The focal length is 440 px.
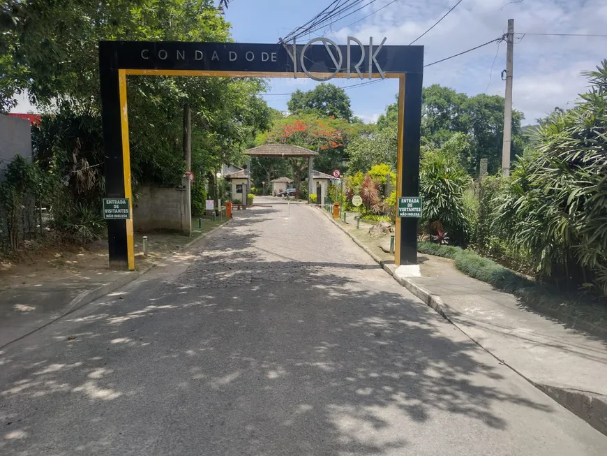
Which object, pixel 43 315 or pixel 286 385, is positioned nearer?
pixel 286 385

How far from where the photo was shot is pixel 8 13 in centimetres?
661

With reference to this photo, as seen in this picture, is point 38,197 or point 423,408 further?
point 38,197

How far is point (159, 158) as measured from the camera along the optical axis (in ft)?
53.9

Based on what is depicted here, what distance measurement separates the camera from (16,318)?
21.1 ft

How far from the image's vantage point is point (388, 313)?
22.9ft

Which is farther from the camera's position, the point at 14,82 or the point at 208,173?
the point at 208,173

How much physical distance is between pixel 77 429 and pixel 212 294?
455 centimetres

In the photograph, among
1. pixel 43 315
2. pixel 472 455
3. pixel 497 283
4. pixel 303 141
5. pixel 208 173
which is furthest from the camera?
pixel 303 141

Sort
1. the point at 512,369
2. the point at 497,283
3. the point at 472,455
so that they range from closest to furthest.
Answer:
the point at 472,455, the point at 512,369, the point at 497,283

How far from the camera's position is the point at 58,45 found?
912 cm

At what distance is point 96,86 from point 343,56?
704cm

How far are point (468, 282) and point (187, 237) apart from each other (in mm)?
10250

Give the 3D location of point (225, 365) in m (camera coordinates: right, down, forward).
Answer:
(-0.83, 1.46, 4.66)

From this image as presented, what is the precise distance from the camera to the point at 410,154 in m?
10.4

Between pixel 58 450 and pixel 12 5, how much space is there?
22.1ft

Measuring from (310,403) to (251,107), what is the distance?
23506mm

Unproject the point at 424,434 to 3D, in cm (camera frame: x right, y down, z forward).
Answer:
(94, 161, 342)

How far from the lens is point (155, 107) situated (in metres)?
13.4

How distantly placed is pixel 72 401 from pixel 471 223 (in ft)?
37.5

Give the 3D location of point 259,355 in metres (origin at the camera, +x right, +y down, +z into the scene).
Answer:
(-0.50, 1.44, 4.98)

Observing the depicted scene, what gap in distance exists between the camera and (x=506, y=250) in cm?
1008

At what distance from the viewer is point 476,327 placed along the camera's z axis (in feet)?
20.5
